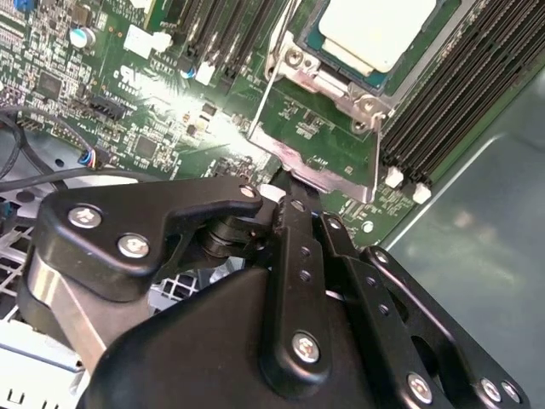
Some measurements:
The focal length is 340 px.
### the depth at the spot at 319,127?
Approximately 191 millimeters.

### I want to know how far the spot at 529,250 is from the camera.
Approximately 197 millimeters.

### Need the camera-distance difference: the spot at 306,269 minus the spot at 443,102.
Approximately -95 millimeters.

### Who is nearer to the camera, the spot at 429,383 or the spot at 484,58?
The spot at 429,383.

